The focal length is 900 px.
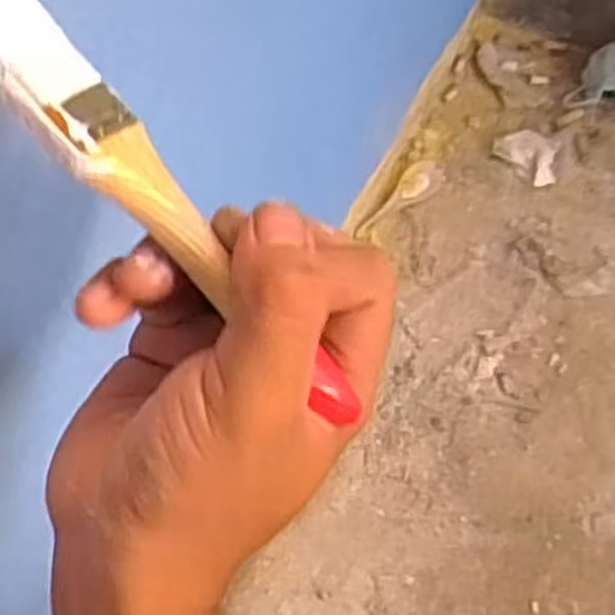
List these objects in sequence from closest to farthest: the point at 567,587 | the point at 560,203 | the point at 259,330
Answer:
the point at 259,330
the point at 567,587
the point at 560,203

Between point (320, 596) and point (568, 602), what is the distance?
0.18 m

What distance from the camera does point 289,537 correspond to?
0.69 meters

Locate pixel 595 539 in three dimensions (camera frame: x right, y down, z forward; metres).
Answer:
(0.218, 0.176, 0.681)

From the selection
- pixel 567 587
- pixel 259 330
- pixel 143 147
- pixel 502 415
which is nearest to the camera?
pixel 259 330

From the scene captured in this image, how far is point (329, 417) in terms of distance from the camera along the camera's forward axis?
0.26m

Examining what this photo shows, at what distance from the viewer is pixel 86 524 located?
0.819 ft

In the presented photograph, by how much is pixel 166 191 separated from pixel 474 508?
51.1 centimetres

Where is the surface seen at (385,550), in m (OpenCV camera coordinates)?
(0.059, 0.185, 0.676)

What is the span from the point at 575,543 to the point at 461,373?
0.16 m

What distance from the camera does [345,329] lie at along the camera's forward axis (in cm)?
25.7

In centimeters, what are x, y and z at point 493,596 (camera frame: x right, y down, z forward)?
(13.6, 21.2, 65.5)

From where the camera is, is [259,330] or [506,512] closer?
[259,330]

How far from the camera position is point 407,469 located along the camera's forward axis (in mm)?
713

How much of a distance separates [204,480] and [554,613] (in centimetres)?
49.9

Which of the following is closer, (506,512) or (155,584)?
(155,584)

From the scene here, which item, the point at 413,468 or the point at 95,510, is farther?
the point at 413,468

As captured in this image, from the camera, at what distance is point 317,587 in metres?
0.66

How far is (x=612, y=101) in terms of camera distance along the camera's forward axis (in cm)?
93.9

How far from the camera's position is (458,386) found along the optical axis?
0.76 m

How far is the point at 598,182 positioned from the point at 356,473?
0.40 m

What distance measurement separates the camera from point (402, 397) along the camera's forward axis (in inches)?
29.51

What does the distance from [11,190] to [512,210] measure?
624mm
